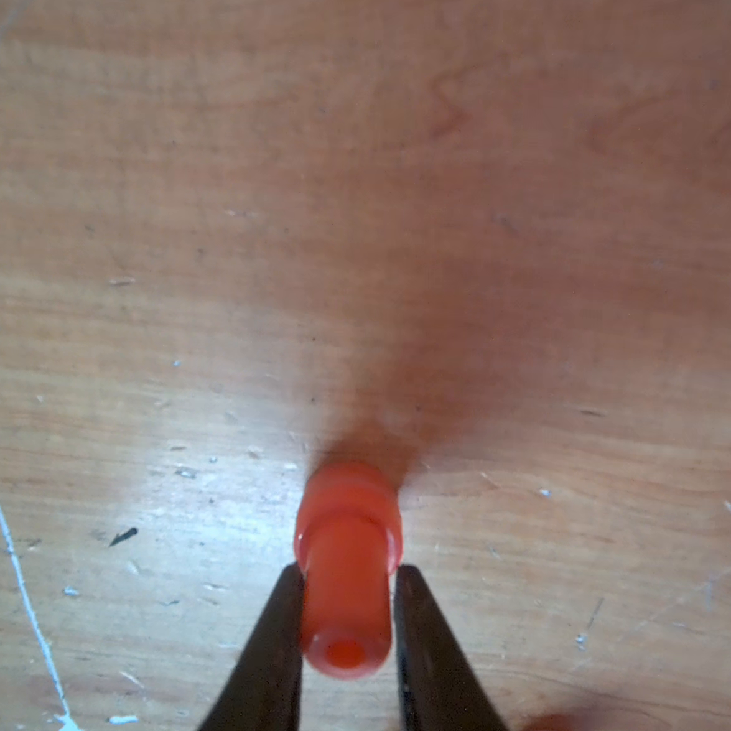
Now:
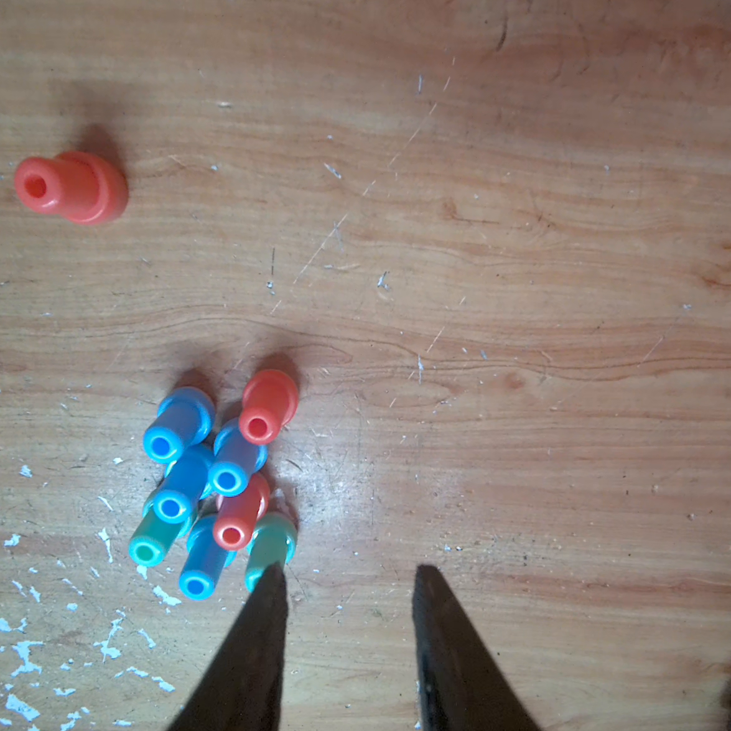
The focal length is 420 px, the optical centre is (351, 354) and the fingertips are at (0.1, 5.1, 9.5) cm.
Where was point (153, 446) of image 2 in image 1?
out of view
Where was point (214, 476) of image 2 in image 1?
out of view
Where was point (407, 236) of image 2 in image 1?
out of view
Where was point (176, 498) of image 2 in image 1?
out of view
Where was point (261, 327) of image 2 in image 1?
[549, 684]
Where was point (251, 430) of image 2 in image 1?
out of view
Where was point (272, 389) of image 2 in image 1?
out of view
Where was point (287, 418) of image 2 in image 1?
out of view
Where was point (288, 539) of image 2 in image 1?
out of view
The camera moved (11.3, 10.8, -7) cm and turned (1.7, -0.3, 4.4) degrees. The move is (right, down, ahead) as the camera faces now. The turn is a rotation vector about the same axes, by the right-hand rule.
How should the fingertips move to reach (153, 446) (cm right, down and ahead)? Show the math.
Match in image 1: out of view, so can't triangulate
Depth ≈ 17.8 cm
Right of the camera ≈ -8.4 cm
Down from the camera ≈ 3.7 cm
From the fingertips = (right, down, depth) − fingertips = (-8.4, 3.7, 17.8) − (0.1, 5.1, 9.5) = (-8.5, -1.4, 8.3) cm
If I closed now, would that point be between the fingertips? no
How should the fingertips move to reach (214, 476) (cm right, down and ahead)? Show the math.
Match in image 1: out of view, so can't triangulate
Depth ≈ 18.0 cm
Right of the camera ≈ -5.9 cm
Down from the camera ≈ 4.9 cm
From the fingertips = (right, down, depth) − fingertips = (-5.9, 4.9, 18.0) − (0.1, 5.1, 9.5) = (-6.0, -0.2, 8.5) cm
If I closed now, would that point be between the fingertips? no
